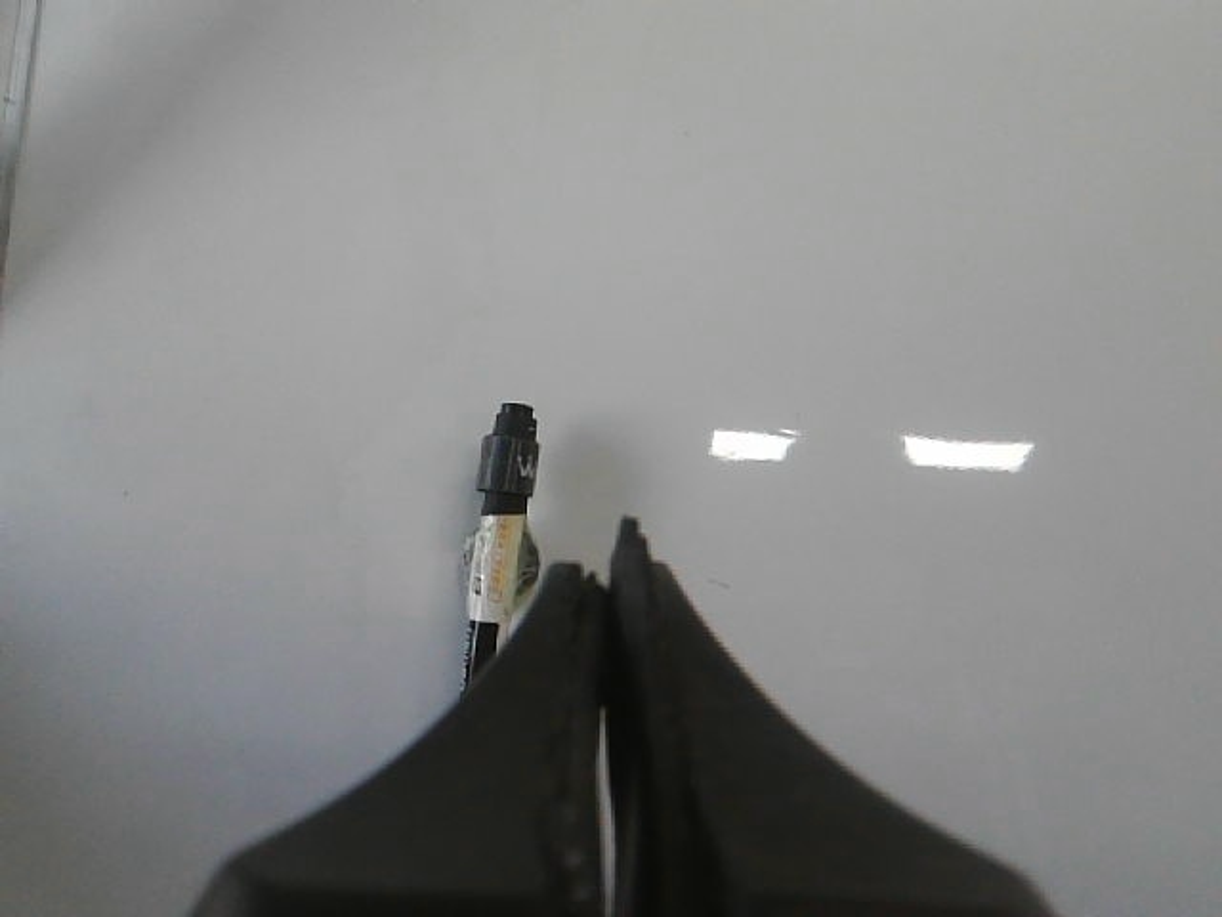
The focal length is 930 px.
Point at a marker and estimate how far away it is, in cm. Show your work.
Pixel: (499, 577)
Endpoints: (472, 543), (533, 548)
Size in the image = sqrt((533 - 472)^2 + (548 - 543)^2) = 61 px
Physical size ≈ 2.3 cm
Distance = focal length * physical size / size in the image = 930 * 2.3 / 61 = 35.1 cm
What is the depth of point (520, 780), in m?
0.072
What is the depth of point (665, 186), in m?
0.387
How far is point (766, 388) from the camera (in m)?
0.374
